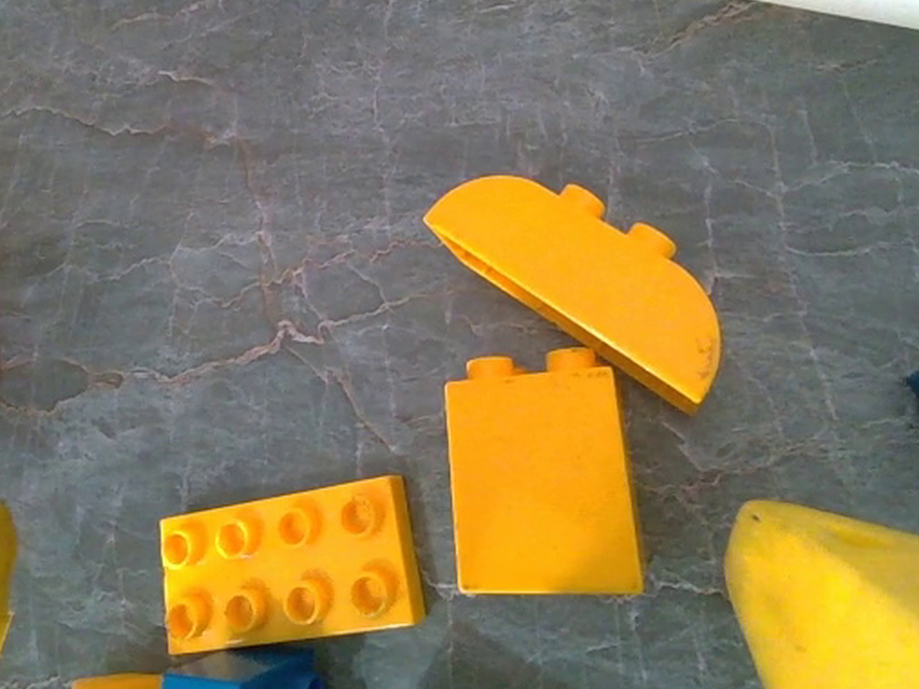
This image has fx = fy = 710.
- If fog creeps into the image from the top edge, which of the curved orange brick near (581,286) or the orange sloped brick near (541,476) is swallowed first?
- the curved orange brick
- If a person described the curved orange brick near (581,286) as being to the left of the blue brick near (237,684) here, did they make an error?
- yes
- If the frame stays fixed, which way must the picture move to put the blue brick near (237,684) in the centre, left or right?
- right
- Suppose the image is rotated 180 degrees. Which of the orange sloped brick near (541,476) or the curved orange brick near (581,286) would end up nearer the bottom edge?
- the curved orange brick
